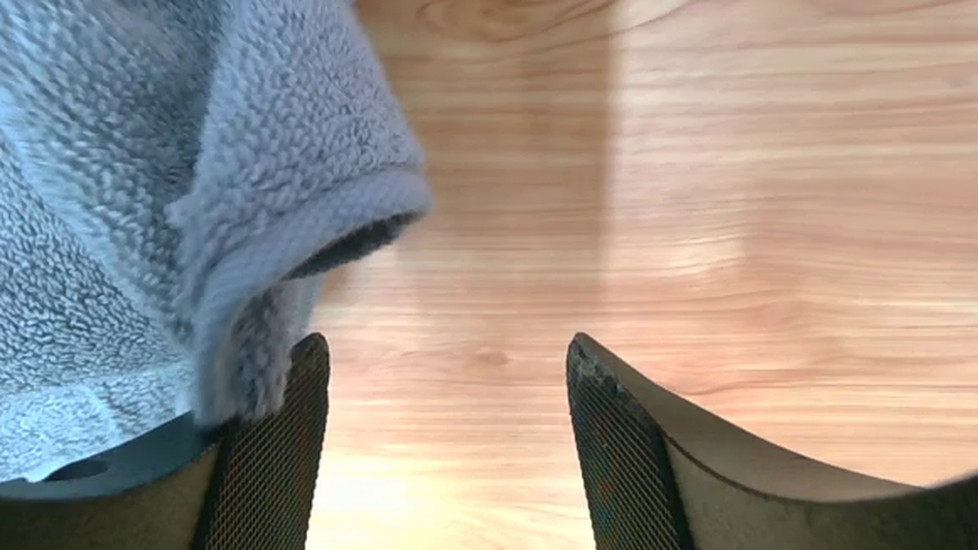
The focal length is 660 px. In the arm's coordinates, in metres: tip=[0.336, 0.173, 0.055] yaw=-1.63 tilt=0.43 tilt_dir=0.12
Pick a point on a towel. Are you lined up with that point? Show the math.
Towel: at (166, 135)
Where the gripper would land: (460, 280)
Gap right in the image ≈ -0.049 m
Gap up in the image ≈ 0.053 m
Image right, in the arm's axes = (cos(yaw), sin(yaw)) = (cos(-1.63), sin(-1.63)) = (-0.059, -0.998)
Image up, in the arm's axes = (-sin(yaw), cos(yaw)) = (0.998, -0.059)
Move = gap right · image right + gap up · image up = -0.049 · (-0.059, -0.998) + 0.053 · (0.998, -0.059) = (0.056, 0.046) m
Target = tip + move = (0.336, 0.173) + (0.056, 0.046) = (0.392, 0.219) m
Distance to move = √(0.056² + 0.046²) = 0.072 m
Lined up (within 0.02 m)? 0.072 ≥ 0.02, so no
